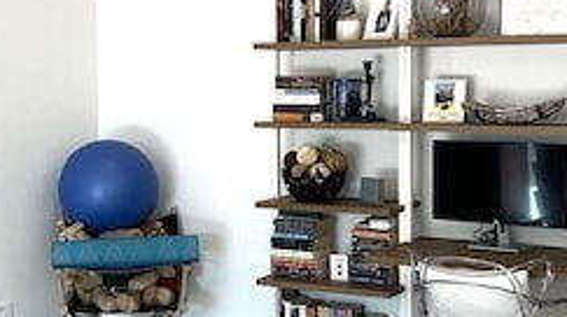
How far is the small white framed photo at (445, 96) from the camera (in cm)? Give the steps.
Endpoints: (445, 76), (445, 123)
Physical size ≈ 18.7 cm
Apparent size = 123 - 76 = 47 px
Focal length ≈ 1110 px
Depth = focal length × physical size / apparent size = 1110 × 18.7 / 47 = 441.6 cm
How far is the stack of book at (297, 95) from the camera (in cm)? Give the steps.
Endpoints: (272, 98), (329, 98)
Physical size ≈ 24.0 cm
Apparent size = 329 - 272 = 57 px
Depth = focal length × physical size / apparent size = 1110 × 24.0 / 57 = 467.4 cm
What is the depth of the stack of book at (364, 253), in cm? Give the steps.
Endpoints: (373, 217), (373, 286)
Physical size ≈ 28.6 cm
Apparent size = 286 - 217 = 69 px
Depth = focal length × physical size / apparent size = 1110 × 28.6 / 69 = 460.1 cm
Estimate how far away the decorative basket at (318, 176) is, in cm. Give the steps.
Endpoints: (281, 173), (347, 173)
Physical size ≈ 27.8 cm
Apparent size = 347 - 281 = 66 px
Depth = focal length × physical size / apparent size = 1110 × 27.8 / 66 = 467.5 cm
